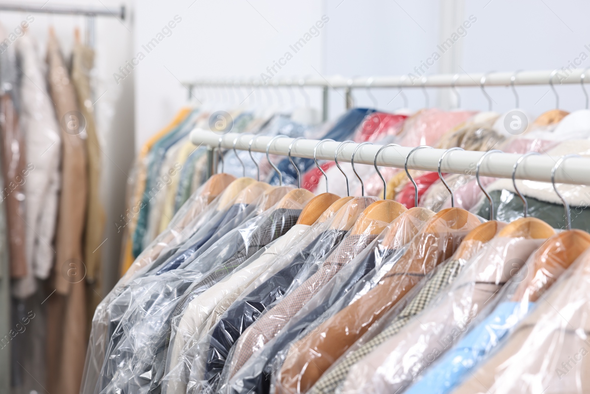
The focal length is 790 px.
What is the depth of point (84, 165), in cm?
250.5
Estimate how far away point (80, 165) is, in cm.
247.5
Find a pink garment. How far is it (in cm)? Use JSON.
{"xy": [472, 187], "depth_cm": 167.7}
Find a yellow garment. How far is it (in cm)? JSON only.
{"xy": [141, 187], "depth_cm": 246.5}
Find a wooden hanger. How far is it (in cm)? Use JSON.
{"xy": [378, 216], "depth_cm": 137.5}
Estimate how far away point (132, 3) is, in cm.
276.5
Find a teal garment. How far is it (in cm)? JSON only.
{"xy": [155, 180], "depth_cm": 243.8}
